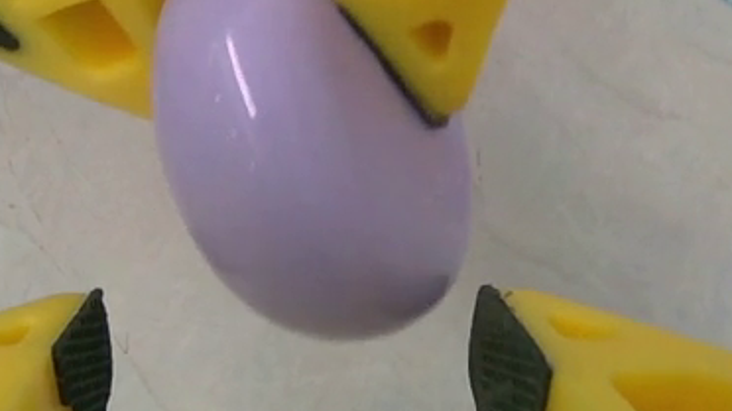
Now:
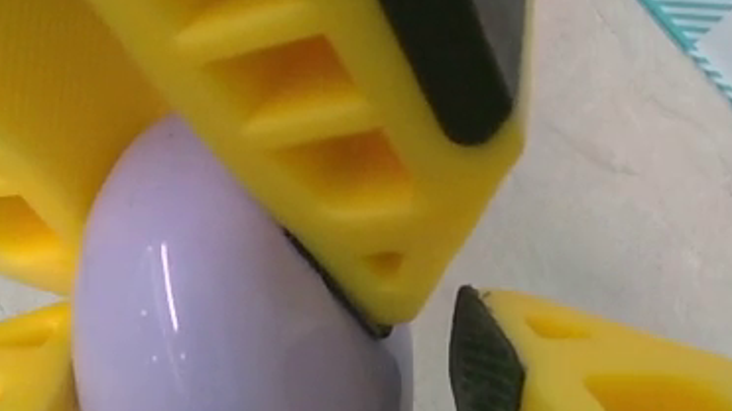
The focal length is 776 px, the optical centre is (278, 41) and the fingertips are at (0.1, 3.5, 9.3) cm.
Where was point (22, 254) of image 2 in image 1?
[102, 69]
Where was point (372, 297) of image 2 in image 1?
[426, 80]
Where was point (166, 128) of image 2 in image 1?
out of view
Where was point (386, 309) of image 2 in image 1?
[440, 93]
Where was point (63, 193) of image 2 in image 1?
out of view
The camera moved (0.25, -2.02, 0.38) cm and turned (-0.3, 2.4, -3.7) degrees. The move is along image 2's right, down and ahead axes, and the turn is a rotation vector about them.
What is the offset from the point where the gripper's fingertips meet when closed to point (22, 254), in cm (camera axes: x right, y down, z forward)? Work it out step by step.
Match in image 1: (102, 69)
Lens distortion: small
Without the rotation = (102, 69) rotated by (0.3, -2.4, 3.7) degrees = (66, 53)
Disparity in y = 53 − 254 = -201 px
Pixels from centre = 53 − 41 = 12 px
Depth = (focal length × move down − pixels from centre × move ahead) ÷ disparity = (776 × (-2.02) − 12 × 0.38) ÷ (-201) = (-1567.52 − 4.56) ÷ (-201) = -1572.08 ÷ (-201) = 7.8 cm
Right of the camera = (x − centre x) × depth ÷ focal length = (22 − 278) × 7.8 ÷ 776 = -2.6 cm
Down from the camera = (y − centre y) × depth ÷ focal length = (254 − 41) × 7.8 ÷ 776 = 2.1 cm
Offset = (right, down, depth) − fingertips = (-2.6, 2.1, 7.8) − (0.1, 3.5, 9.3) = (-2.7, -1.4, -1.5) cm
Between the fingers? no
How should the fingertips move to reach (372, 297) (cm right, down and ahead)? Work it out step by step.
Match in image 1: (426, 80)
Lens distortion: small
Without the rotation = (426, 80) rotated by (0.3, -2.4, 3.7) degrees = (390, 84)
Disparity in y = 84 − 297 = -213 px
Pixels from centre = 84 − 41 = 43 px
Depth = (focal length × move down − pixels from centre × move ahead) ÷ disparity = (776 × (-2.02) − 43 × 0.38) ÷ (-213) = (-1567.52 − 16.34) ÷ (-213) = -1583.86 ÷ (-213) = 7.4 cm
Right of the camera = (x − centre x) × depth ÷ focal length = (372 − 278) × 7.4 ÷ 776 = 0.9 cm
Down from the camera = (y − centre y) × depth ÷ focal length = (297 − 41) × 7.4 ÷ 776 = 2.4 cm
Offset = (right, down, depth) − fingertips = (0.9, 2.4, 7.4) − (0.1, 3.5, 9.3) = (0.8, -1.1, -1.9) cm
Between the fingers? maybe
